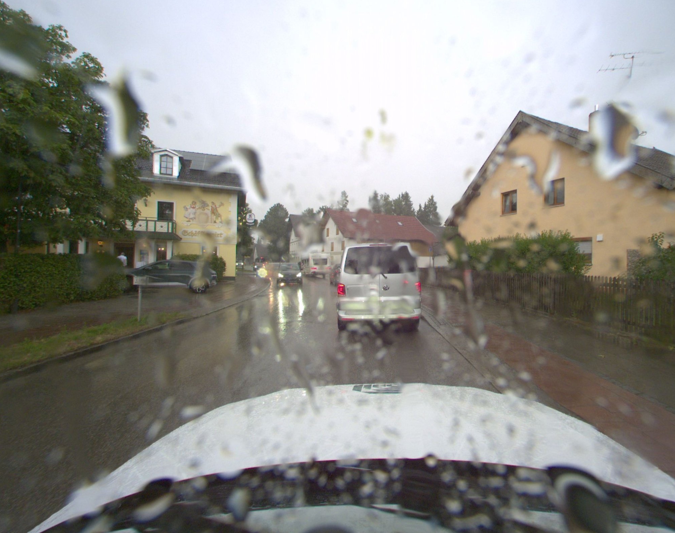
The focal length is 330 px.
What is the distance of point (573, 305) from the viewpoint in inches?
272

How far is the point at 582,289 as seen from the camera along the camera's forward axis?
664 centimetres

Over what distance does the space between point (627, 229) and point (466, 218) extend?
8.95 metres

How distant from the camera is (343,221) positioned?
47237mm

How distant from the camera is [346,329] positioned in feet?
21.8

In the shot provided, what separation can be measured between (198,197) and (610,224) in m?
24.3

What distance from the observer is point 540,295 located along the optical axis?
8163 millimetres

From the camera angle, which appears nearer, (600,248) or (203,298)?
(600,248)

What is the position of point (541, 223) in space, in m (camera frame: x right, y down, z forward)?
(9.51, -1.95, 14.08)

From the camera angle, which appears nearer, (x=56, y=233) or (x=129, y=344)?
(x=129, y=344)

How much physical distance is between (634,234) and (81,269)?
62.8 feet

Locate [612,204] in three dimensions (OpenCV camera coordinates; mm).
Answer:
(10432, -2316, 11126)

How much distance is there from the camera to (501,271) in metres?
10.4

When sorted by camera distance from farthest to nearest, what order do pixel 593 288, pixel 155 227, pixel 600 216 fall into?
pixel 155 227 > pixel 600 216 > pixel 593 288

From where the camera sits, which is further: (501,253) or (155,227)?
(155,227)

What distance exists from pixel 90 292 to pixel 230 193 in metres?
13.9

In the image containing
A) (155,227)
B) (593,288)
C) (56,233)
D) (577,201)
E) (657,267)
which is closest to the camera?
(593,288)

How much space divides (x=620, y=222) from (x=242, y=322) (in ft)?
44.0

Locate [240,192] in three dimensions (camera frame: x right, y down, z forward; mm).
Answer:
(-7103, -5483, 25487)

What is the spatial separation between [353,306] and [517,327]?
11.7 feet

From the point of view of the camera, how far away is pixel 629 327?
5.68m

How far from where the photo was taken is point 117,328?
26.8 feet

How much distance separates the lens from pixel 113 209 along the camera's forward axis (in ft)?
37.0
